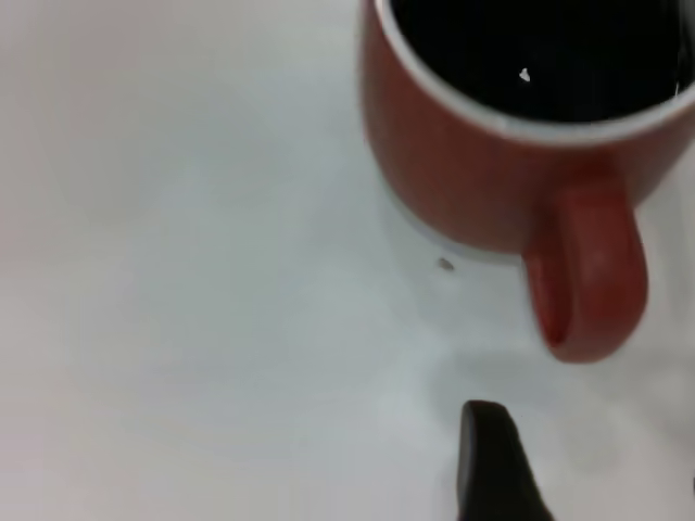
depth at point (288, 432):
24.0 centimeters
distance from point (523, 343) to point (542, 393):
1.8 centimeters
closest between point (226, 56) and point (542, 393):
point (542, 393)
